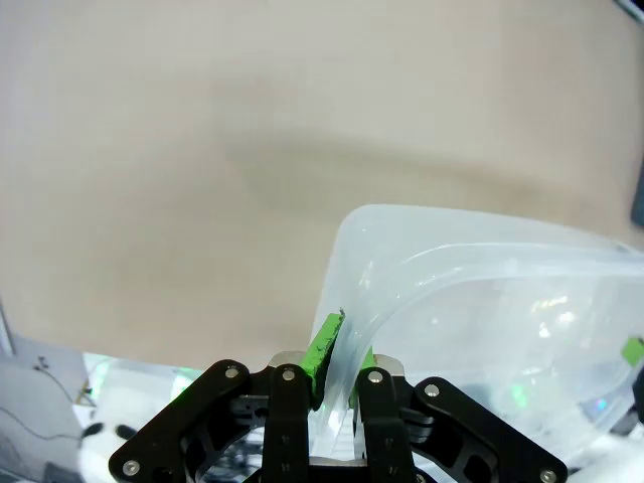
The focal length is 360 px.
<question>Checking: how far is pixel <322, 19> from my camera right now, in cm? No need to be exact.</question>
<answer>approximately 31 cm</answer>
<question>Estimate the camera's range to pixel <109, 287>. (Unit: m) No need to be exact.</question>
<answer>approximately 0.34 m</answer>
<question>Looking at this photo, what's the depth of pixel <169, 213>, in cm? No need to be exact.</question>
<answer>approximately 34 cm</answer>
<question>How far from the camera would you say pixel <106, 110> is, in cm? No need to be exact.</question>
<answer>approximately 29 cm</answer>
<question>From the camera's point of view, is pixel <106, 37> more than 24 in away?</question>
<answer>no</answer>
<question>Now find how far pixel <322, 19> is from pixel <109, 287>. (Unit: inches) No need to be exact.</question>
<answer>approximately 14 in</answer>
